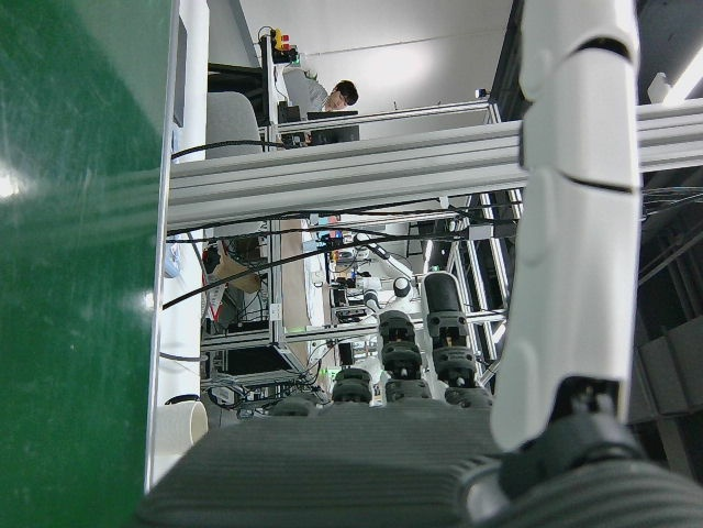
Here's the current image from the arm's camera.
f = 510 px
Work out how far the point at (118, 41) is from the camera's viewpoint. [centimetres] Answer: 28.7 centimetres
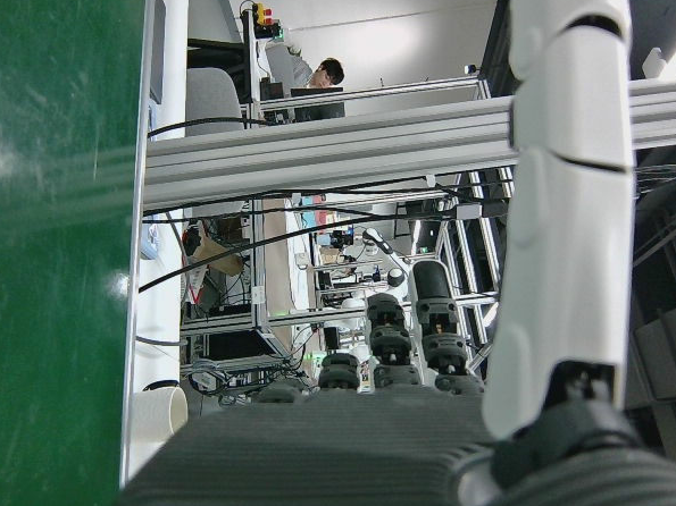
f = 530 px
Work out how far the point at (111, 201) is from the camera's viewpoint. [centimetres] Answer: 28.6 centimetres
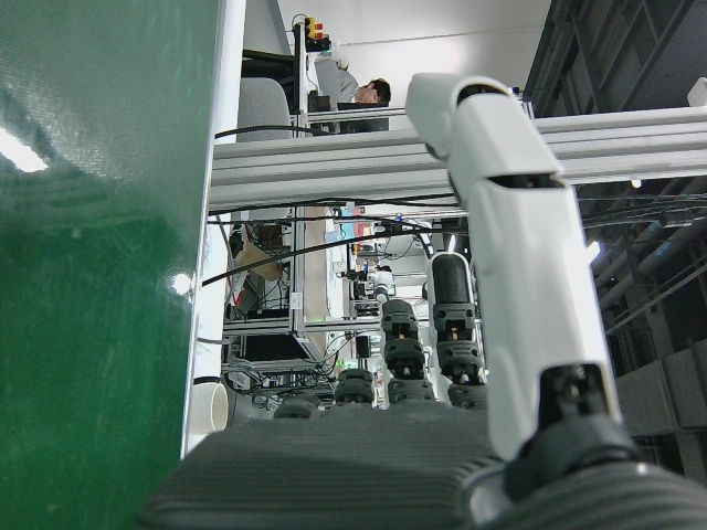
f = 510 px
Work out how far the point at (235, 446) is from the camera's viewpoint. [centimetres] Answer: 9.9 centimetres
